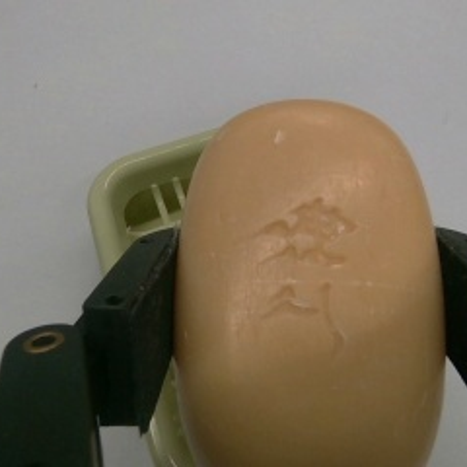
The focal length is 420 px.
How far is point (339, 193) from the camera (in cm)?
8.1
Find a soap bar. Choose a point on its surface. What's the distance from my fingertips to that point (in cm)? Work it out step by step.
Where the fingertips would meet: at (295, 261), depth ~ 11.4 cm
Soap bar: at (312, 325), depth ~ 7.3 cm
Forward = object depth - fingertip depth = 7.3 - 11.4 = -4.1 cm
Right of the fingertips ~ 0.0 cm
Down from the fingertips ~ 0.9 cm
Distance = sqrt(forward**2 + right**2 + down**2) = sqrt((-4.1)**2 + 0.0**2 + 0.9**2) = 4.2 cm
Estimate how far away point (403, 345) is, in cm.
7.5
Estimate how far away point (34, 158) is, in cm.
19.9
